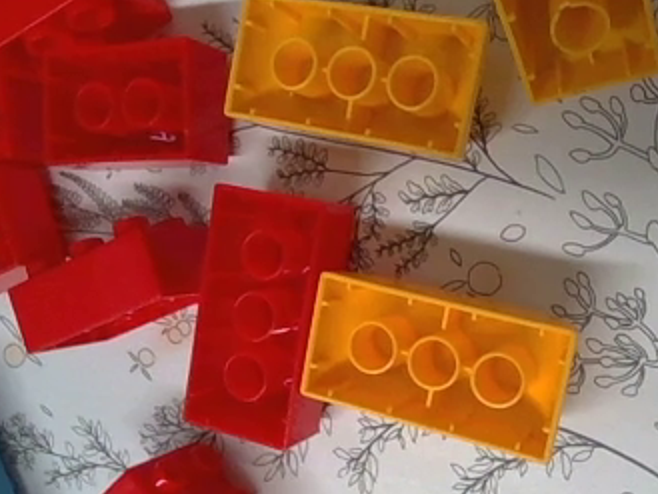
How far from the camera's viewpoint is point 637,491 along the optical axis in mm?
182

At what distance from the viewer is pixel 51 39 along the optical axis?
0.231m

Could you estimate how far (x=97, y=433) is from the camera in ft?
0.830

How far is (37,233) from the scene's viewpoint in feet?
0.803

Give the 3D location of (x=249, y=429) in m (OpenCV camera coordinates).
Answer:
(-0.020, 0.047, 0.203)

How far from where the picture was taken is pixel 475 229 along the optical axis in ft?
0.657

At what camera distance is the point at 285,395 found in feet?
0.655

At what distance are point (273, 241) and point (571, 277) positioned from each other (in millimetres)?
76

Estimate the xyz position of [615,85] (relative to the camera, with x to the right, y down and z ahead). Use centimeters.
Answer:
(6.9, -3.9, 18.5)

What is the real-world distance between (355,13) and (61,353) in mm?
145

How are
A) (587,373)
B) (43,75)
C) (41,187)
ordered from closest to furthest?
(587,373), (43,75), (41,187)

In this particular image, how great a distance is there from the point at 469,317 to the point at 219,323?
0.067 m

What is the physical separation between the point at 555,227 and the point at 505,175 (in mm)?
19

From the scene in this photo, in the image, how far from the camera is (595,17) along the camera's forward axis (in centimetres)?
17.1

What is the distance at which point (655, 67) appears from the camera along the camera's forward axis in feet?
0.563

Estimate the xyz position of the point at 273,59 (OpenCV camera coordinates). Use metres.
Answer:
(-0.013, -0.047, 0.201)

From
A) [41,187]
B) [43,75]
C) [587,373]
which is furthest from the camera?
[41,187]

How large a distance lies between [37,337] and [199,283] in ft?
0.150

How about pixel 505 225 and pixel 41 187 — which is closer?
pixel 505 225

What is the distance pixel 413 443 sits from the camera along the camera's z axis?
20.8cm

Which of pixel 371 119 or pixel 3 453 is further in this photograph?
pixel 3 453

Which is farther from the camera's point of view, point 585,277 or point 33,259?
point 33,259

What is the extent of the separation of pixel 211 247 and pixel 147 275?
0.057 ft
